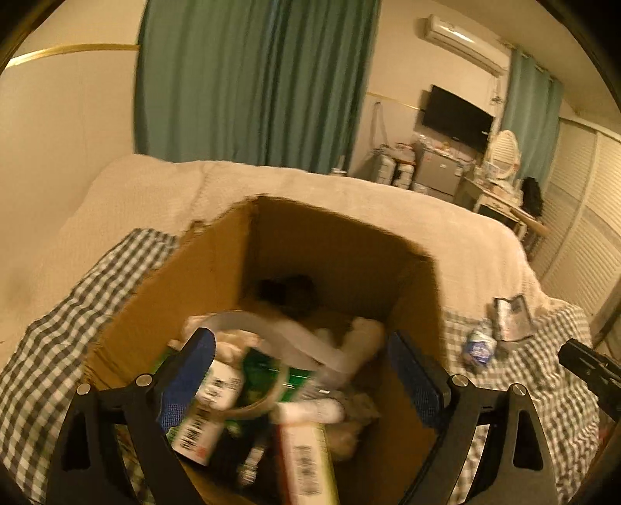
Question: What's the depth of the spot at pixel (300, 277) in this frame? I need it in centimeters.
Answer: Around 29.7 centimeters.

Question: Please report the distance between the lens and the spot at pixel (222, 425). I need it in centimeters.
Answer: Around 13.5 centimeters.

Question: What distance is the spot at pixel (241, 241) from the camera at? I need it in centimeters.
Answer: Around 25.9 centimeters.

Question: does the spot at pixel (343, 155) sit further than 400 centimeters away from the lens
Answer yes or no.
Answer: No.

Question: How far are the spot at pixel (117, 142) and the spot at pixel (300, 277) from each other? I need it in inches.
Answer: Around 30.8 inches.

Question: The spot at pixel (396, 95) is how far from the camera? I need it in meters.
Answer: Around 1.549 meters.

